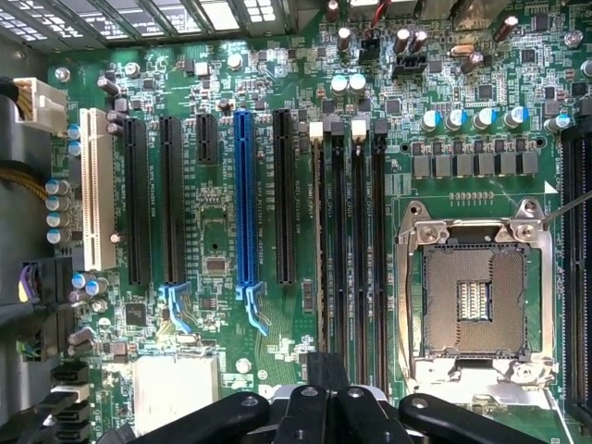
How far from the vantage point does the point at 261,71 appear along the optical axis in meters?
0.196

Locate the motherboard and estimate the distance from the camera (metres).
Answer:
(214, 232), 0.201 metres

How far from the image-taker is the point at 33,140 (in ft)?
0.664

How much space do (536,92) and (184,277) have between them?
0.678ft

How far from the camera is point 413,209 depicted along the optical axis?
0.627ft

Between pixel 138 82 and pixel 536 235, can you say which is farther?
pixel 138 82

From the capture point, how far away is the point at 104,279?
0.677 feet

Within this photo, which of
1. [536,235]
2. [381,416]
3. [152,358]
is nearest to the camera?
[381,416]

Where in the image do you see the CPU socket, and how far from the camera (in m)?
[474,298], 0.186 m

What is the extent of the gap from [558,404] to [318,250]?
14.5cm

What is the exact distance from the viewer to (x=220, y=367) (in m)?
0.201

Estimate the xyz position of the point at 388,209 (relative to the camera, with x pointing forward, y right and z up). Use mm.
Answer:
(191, 49, 9)

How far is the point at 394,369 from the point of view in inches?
7.52

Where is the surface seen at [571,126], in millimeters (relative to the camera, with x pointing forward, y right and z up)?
(180, 138, 50)

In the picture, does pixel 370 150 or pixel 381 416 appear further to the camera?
pixel 370 150

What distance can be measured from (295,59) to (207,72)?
48 mm

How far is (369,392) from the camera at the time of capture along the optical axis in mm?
101

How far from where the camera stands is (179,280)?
0.197 metres

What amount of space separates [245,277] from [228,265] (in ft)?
0.049
